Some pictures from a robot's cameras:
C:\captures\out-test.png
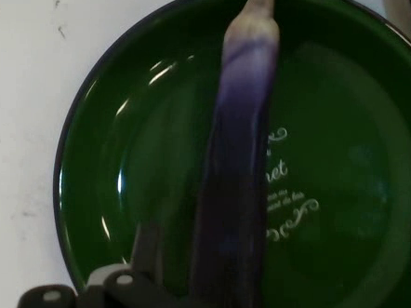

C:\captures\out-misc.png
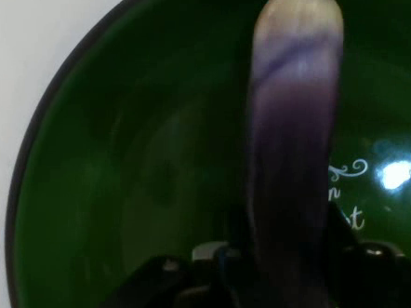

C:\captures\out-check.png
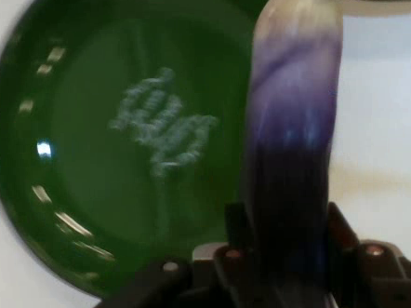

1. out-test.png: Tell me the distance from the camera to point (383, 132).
12.4 inches
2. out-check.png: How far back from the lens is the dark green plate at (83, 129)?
15.0 inches
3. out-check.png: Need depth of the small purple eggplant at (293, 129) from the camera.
6.2 inches
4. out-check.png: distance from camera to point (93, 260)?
14.6 inches
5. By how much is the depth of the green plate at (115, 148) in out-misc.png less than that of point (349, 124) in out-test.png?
3.8 inches
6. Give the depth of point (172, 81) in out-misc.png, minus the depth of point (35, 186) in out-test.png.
-5.5 inches
